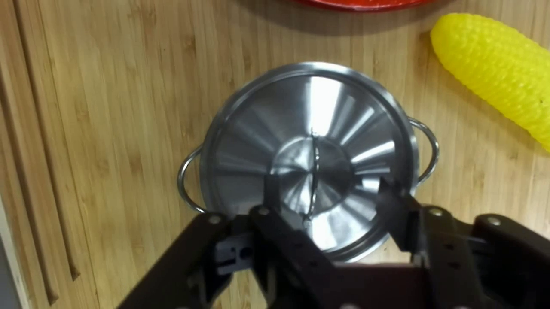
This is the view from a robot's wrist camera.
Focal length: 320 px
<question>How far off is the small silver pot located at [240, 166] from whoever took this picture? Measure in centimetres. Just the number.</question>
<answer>16.4</answer>
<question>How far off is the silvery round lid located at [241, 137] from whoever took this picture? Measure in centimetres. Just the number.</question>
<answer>16.2</answer>
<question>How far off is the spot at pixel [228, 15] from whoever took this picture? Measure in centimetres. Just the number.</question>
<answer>20.8</answer>
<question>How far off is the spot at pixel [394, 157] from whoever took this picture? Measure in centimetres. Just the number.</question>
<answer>16.7</answer>
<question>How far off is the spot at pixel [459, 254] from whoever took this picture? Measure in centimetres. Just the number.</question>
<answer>9.2</answer>
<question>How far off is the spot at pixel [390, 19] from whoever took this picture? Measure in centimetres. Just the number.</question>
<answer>21.1</answer>
